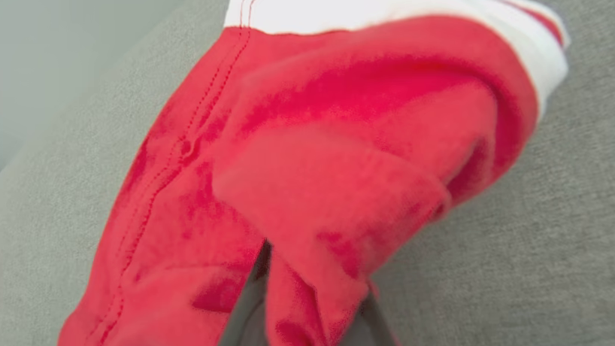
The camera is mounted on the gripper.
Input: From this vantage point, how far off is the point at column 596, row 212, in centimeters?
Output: 11.7 centimeters
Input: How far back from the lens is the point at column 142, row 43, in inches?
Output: 14.4 inches
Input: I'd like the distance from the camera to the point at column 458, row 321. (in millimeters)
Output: 129 millimeters
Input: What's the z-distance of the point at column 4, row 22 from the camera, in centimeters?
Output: 64.2 centimeters
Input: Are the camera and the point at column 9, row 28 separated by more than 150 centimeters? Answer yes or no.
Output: No
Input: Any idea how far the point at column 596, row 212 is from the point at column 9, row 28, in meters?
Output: 0.877 meters
